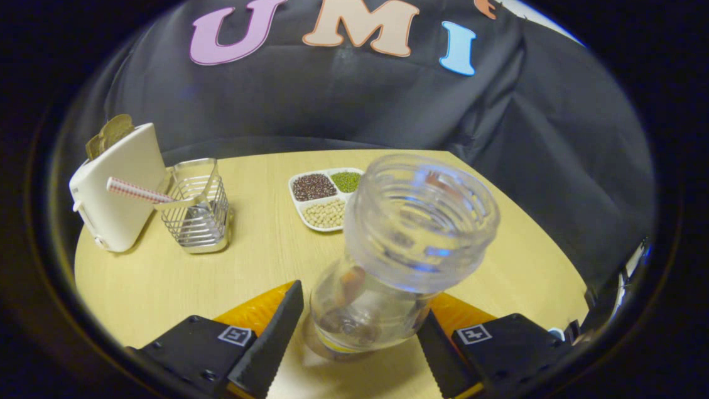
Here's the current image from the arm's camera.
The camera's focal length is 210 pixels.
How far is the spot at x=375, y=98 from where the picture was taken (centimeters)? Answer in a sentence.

It's 57 cm away.

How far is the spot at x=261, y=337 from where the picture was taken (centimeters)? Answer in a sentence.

It's 7 cm away.

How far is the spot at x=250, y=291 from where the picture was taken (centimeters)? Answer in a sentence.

It's 17 cm away.

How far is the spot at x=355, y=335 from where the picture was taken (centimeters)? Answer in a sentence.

It's 8 cm away.

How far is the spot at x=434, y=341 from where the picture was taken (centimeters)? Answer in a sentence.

It's 7 cm away.

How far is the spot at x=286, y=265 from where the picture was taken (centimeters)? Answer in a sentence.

It's 21 cm away.

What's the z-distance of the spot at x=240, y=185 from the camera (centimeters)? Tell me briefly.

Close to 31 cm.

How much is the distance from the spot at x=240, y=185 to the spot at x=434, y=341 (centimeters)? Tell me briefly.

About 35 cm.

